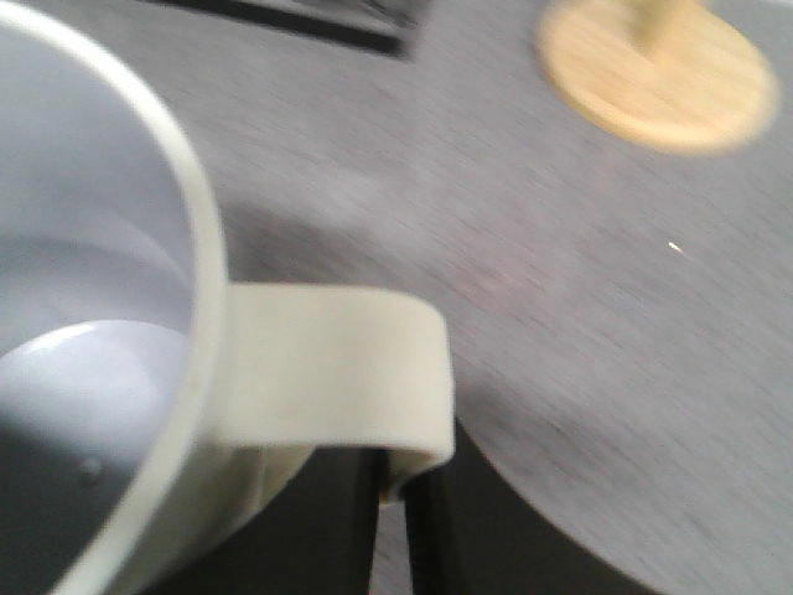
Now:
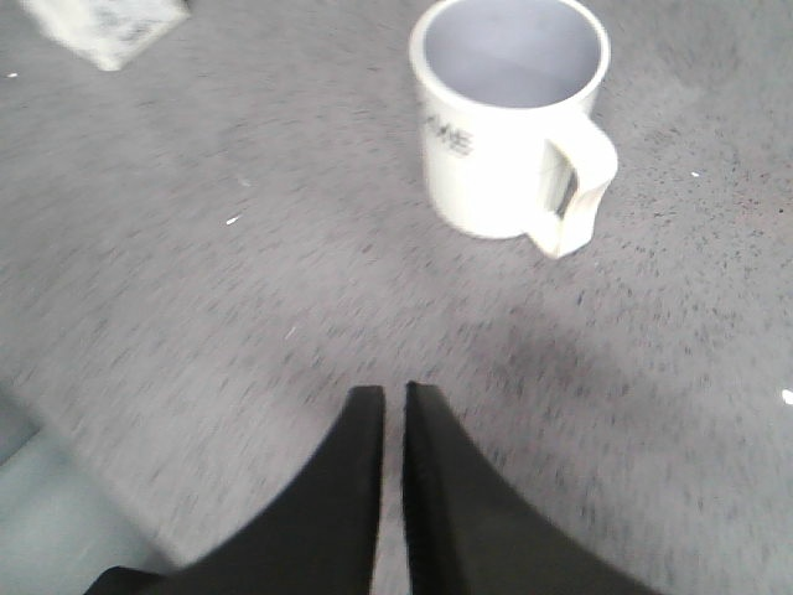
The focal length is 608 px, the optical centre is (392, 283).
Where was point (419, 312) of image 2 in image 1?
out of view
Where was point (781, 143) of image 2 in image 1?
[451, 247]
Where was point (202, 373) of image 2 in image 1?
out of view
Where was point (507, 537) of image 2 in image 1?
on the gripper
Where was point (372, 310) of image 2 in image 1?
out of view
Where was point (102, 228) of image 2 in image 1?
out of view
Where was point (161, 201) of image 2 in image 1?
out of view
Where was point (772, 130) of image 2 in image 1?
[439, 233]
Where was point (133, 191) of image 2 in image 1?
out of view
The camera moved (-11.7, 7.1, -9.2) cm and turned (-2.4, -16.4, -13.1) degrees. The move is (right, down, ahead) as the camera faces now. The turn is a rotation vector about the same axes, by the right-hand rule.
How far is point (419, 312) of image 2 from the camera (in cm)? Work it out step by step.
Match in image 1: out of view, so can't triangulate
Depth by eye ≈ 31.9 cm
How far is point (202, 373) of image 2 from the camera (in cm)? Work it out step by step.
Match in image 1: out of view, so can't triangulate
Depth by eye ≈ 30.9 cm
